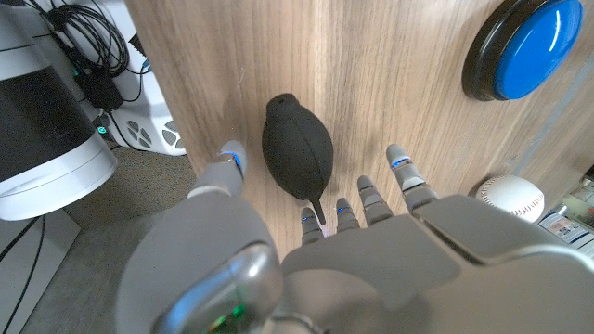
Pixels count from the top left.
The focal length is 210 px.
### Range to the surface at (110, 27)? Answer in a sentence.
From the viewpoint of this photo, the surface at (110, 27) is 51.0 centimeters away.

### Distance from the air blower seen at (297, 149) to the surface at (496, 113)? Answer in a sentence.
distance from the surface at (496, 113) to the air blower seen at (297, 149) is roughly 27.0 centimeters

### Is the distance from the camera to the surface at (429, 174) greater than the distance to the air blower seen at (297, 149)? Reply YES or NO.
YES

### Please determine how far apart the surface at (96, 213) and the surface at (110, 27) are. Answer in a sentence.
Taking depth into account, the surface at (96, 213) and the surface at (110, 27) are 97.9 centimeters apart.

